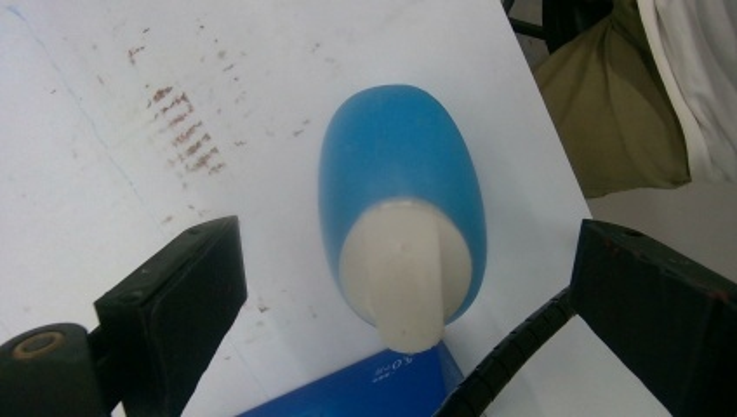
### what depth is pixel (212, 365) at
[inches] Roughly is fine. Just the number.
13

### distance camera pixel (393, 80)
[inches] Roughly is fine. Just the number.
11

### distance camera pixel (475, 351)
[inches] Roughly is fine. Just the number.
12

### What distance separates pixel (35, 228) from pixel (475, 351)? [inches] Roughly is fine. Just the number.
15

